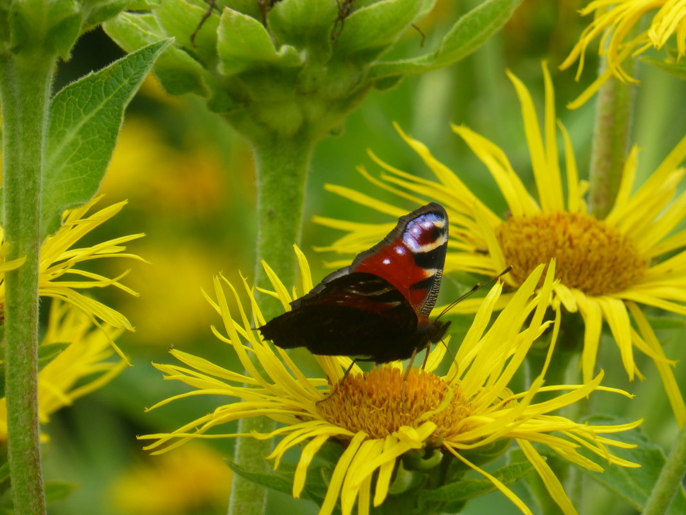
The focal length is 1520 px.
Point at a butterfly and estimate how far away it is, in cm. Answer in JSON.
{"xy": [375, 297], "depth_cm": 28.9}
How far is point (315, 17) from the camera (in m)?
0.305
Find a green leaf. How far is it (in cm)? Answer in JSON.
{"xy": [87, 132], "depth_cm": 26.8}
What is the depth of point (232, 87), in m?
0.320
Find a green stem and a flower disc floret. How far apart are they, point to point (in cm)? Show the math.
Green stem: at (609, 139), depth ≈ 37.5 cm
Flower disc floret: at (395, 402), depth ≈ 28.1 cm
Difference across the image ≈ 7.9 cm
Depth difference = 37.5 - 28.1 = 9.4 cm
Straight-line distance = √(difference across the image² + depth difference²) = √(7.9² + 9.4²) = 12.3 cm
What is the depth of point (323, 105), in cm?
32.4
